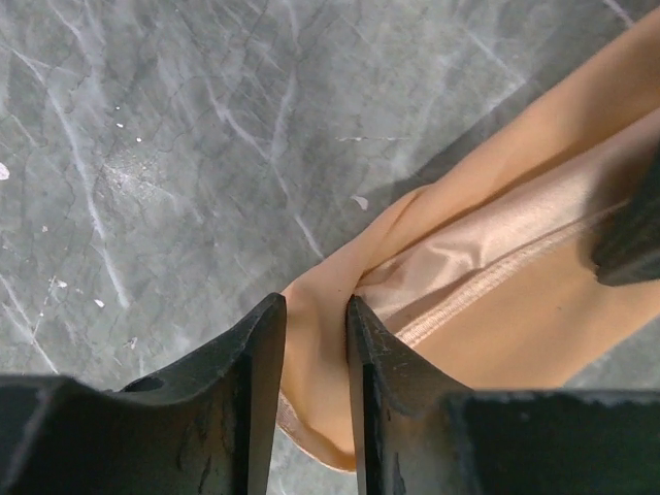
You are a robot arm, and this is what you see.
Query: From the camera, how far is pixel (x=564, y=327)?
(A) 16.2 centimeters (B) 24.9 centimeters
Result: A
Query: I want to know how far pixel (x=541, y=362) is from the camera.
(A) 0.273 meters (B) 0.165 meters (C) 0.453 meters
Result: B
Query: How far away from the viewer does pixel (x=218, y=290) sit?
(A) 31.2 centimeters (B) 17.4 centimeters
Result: B
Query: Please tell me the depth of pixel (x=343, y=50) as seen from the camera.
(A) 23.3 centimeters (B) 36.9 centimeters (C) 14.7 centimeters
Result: C
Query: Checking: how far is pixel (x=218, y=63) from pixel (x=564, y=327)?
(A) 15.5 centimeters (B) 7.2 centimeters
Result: A
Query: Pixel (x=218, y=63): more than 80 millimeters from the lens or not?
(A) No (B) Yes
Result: B
